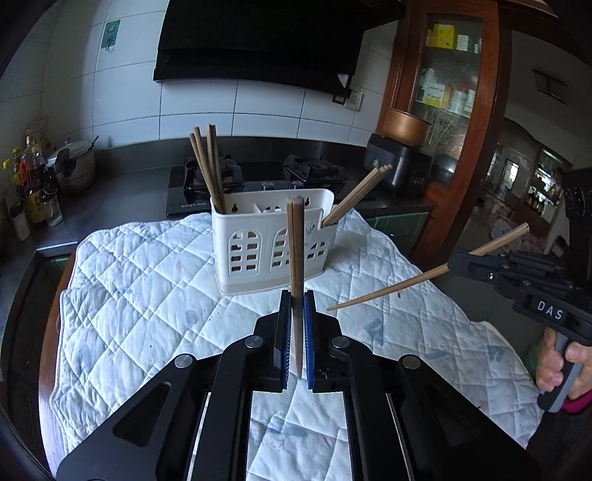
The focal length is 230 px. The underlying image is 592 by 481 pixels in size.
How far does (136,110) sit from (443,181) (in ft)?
4.853

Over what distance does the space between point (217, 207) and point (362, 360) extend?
265 mm

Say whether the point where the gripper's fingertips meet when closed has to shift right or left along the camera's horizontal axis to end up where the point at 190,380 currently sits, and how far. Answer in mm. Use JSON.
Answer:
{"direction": "left", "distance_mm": 35}

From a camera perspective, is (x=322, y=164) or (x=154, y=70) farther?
(x=322, y=164)

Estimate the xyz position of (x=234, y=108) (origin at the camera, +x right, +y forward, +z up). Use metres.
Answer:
(-0.285, 0.858, 0.577)

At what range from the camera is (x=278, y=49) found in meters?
0.697

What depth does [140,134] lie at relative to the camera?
0.723m

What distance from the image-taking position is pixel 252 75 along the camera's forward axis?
0.745 metres

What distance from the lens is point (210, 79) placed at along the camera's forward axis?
2.401ft

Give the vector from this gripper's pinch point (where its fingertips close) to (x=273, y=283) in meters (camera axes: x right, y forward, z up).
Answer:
(-0.042, 0.239, -0.038)

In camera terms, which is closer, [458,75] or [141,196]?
[141,196]

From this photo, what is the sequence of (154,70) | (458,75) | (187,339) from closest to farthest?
(187,339)
(154,70)
(458,75)

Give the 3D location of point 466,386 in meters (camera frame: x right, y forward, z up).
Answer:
(0.271, 0.234, -0.238)

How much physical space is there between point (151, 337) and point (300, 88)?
1115mm

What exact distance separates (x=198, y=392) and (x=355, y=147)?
1.360m

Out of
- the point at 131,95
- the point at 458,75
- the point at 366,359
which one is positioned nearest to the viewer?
the point at 366,359

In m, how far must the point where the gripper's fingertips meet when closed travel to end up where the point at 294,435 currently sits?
0.189

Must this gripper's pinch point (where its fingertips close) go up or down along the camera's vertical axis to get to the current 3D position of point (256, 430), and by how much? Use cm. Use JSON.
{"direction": "down", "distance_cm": 17.4}

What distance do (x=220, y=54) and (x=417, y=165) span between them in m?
0.955

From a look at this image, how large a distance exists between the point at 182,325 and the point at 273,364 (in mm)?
268

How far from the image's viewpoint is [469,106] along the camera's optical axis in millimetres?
743

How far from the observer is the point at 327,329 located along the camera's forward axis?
91 millimetres

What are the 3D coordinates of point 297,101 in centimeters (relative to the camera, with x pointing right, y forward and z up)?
(-0.8, 96.1, 66.6)

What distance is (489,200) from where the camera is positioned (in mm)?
4253

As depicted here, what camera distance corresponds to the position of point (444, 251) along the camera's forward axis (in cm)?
109.4

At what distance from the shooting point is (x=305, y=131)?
3.524ft

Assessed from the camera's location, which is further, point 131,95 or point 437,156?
point 437,156
